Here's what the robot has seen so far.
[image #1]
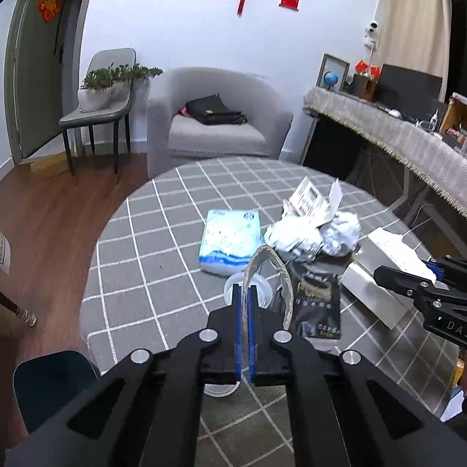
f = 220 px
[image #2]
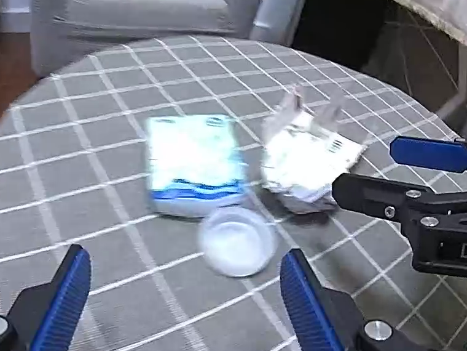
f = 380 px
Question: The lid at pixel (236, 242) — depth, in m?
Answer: Depth: 0.20 m.

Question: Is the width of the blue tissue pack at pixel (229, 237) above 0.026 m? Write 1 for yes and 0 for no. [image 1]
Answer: 1

